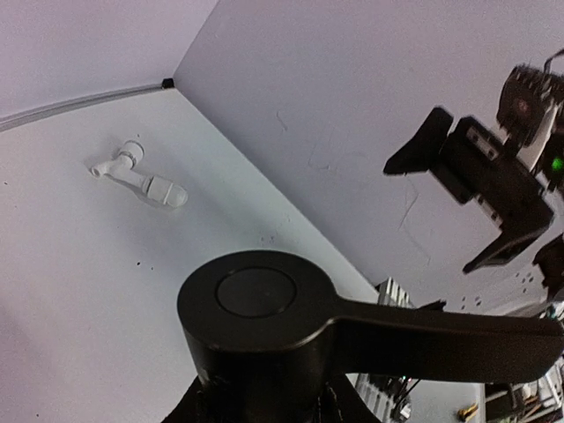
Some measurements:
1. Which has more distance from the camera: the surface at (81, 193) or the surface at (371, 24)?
the surface at (371, 24)
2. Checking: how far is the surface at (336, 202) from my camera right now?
65.8 centimetres
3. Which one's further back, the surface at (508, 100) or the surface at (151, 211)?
the surface at (151, 211)
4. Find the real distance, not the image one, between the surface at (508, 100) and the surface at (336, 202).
50.5 centimetres
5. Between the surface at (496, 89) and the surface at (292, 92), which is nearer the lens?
the surface at (496, 89)
